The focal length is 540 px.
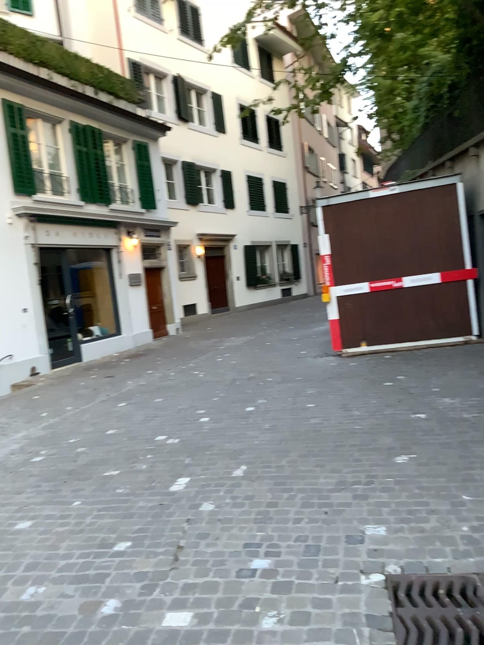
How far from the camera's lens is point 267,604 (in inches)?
89.5

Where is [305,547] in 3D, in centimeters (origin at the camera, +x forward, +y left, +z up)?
(269, -32, -116)

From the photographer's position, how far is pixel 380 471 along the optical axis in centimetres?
353

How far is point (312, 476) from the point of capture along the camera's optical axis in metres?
3.60

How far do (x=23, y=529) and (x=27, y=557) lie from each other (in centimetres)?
40

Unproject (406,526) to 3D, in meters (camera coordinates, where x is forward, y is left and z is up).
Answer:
(2.78, -0.85, -1.09)

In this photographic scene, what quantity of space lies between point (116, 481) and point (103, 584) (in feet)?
4.61

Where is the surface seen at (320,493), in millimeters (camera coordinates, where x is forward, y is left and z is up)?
(3297, -487, -1096)

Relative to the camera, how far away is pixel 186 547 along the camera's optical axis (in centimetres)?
283

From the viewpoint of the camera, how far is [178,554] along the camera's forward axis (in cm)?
277

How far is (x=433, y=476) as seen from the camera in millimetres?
3334

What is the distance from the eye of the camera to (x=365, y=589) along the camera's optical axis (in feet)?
7.54

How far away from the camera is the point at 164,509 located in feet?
11.0

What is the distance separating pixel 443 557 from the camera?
2.50m
